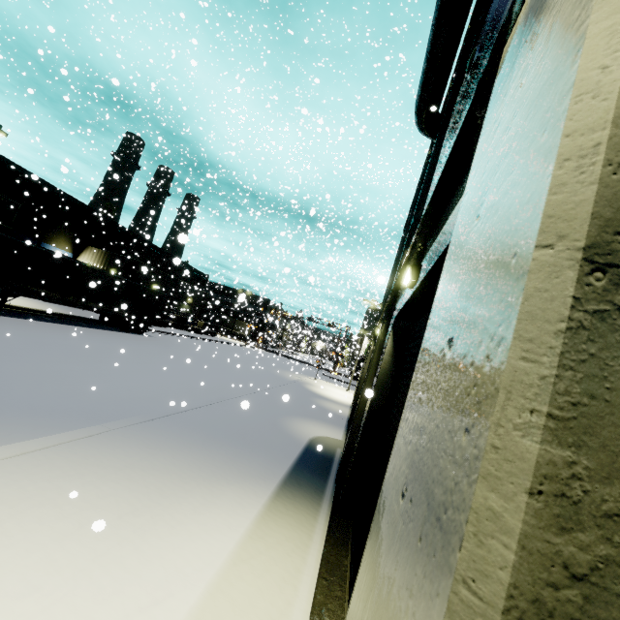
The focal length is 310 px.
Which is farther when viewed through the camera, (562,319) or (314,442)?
(314,442)

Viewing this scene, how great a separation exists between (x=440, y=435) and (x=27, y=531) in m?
5.16

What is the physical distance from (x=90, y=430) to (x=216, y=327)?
62870 millimetres

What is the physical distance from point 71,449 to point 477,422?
7223 mm

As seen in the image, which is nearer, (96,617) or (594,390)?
(594,390)

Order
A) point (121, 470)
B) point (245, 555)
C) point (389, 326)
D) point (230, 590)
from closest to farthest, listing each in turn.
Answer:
point (230, 590), point (245, 555), point (121, 470), point (389, 326)

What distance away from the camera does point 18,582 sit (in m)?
3.04

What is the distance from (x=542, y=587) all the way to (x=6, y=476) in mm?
6441

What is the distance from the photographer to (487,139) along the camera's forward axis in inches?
52.2

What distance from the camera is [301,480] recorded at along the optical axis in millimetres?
7426

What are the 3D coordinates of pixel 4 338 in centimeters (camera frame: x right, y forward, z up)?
(-1198, 1215, -112)

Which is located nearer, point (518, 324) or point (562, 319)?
point (562, 319)

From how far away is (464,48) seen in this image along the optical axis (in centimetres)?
945

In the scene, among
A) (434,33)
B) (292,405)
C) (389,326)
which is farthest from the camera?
(292,405)

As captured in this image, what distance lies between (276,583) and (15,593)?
2762mm

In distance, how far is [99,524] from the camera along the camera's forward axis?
3.54 meters

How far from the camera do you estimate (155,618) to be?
10.2 feet

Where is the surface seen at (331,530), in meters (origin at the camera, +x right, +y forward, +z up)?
(0.42, 5.99, -4.26)

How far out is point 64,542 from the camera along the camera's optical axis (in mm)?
3660

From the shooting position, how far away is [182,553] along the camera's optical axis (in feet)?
13.3

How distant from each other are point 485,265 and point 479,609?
27.8 inches

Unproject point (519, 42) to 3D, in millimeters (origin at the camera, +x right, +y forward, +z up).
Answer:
(856, 1265, 1093)

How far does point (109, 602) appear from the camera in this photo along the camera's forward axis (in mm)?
3135
